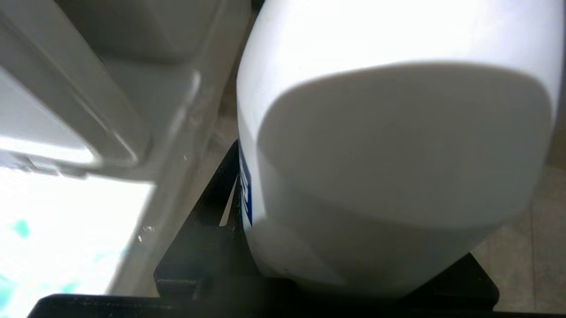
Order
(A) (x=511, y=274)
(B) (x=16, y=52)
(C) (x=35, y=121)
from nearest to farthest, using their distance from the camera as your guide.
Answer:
(B) (x=16, y=52), (C) (x=35, y=121), (A) (x=511, y=274)

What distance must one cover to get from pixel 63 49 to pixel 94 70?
0.68 inches

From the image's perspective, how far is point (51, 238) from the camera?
0.583 feet

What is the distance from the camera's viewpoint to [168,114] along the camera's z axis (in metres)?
0.202

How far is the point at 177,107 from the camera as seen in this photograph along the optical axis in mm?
205

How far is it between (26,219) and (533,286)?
0.734 m

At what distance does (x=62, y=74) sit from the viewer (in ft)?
0.341

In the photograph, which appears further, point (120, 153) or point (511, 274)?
point (511, 274)

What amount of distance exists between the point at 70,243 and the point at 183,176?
0.080m

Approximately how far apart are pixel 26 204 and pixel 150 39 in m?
0.138

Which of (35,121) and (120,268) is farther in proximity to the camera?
(120,268)

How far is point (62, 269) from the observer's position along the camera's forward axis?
17.2cm

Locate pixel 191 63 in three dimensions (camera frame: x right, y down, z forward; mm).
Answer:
(-75, -74, 217)

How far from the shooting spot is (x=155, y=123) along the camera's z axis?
19.9cm

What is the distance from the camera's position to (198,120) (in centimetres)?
21.7

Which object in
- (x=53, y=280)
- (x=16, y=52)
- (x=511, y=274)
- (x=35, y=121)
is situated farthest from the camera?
(x=511, y=274)

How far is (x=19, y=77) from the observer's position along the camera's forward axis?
0.312 ft

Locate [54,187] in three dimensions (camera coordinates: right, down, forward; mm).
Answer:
(-158, 19, 187)

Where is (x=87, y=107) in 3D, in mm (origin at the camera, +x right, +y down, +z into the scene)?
(-86, -22, 119)

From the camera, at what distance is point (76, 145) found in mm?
139

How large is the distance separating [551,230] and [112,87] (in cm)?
75.7

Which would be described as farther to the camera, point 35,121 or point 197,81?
point 197,81

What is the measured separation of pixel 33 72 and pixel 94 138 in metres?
0.041
